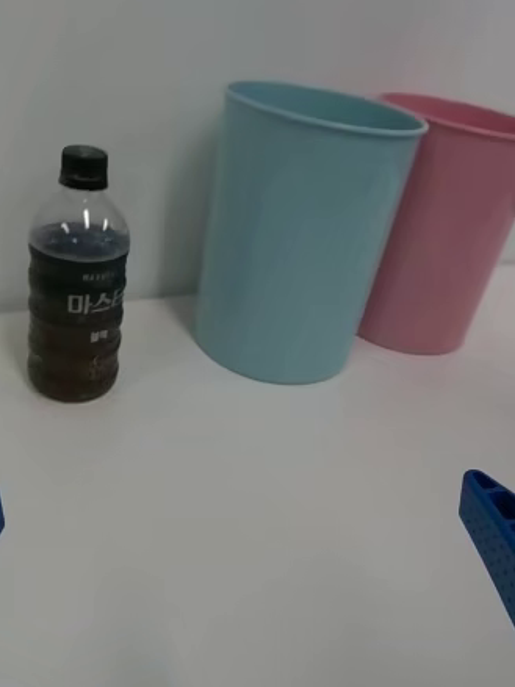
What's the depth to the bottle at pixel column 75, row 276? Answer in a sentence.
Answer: The bottle at pixel column 75, row 276 appears at a camera distance of 40.2 cm.
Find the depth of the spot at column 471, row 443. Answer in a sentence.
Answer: Seen from the camera, the spot at column 471, row 443 lies at a depth of 49.4 cm.
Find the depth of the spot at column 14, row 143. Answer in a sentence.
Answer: The spot at column 14, row 143 lies at roughly 48.6 cm from the camera.
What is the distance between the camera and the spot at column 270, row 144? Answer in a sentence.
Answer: In this image, the depth of the spot at column 270, row 144 is roughly 43.0 cm.
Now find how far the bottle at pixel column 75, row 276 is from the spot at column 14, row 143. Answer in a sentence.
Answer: The segment joining the spot at column 14, row 143 and the bottle at pixel column 75, row 276 has a length of 16.4 cm.
